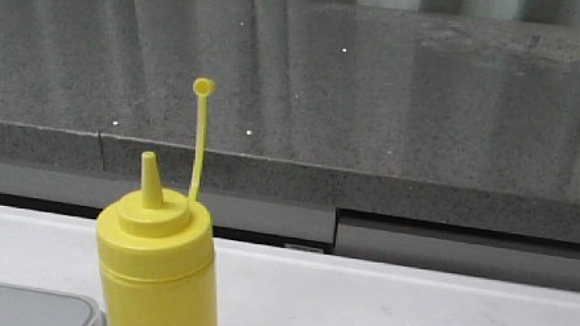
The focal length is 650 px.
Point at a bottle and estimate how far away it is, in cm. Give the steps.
Position in the image: (153, 232)
Edges: (101, 272), (212, 269)
Span in the image = sqrt((212 - 101)^2 + (272 - 269)^2) = 111 px
True span: about 5.7 cm
Depth = focal length * true span / span in the image = 650 * 5.7 / 111 = 33.4 cm
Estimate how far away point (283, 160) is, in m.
0.57
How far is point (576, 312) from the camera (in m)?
0.57
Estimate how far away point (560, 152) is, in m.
0.62
